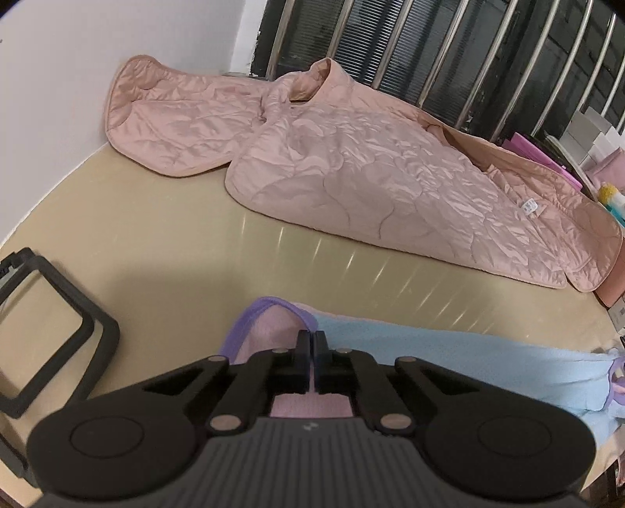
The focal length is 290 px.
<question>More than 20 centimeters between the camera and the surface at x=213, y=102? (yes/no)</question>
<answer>Yes</answer>
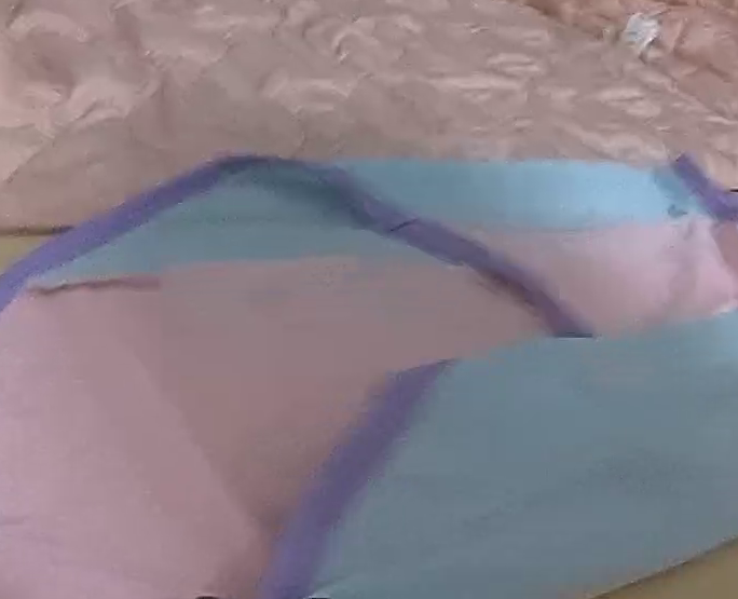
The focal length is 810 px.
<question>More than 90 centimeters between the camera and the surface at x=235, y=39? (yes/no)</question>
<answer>No</answer>
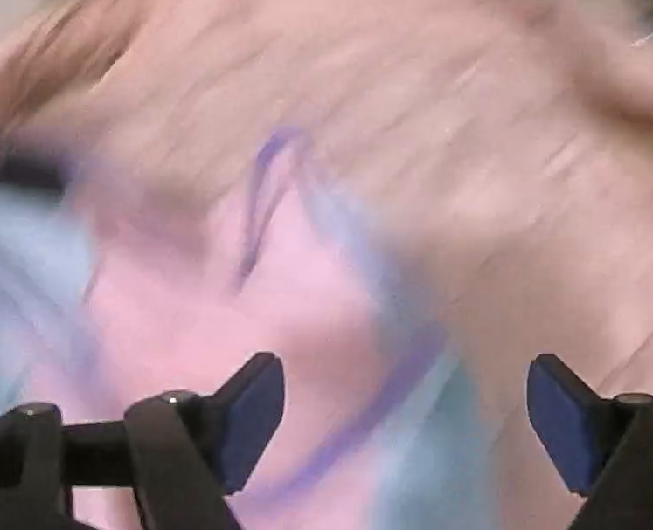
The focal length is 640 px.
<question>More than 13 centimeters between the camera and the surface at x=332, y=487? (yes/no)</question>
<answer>Yes</answer>
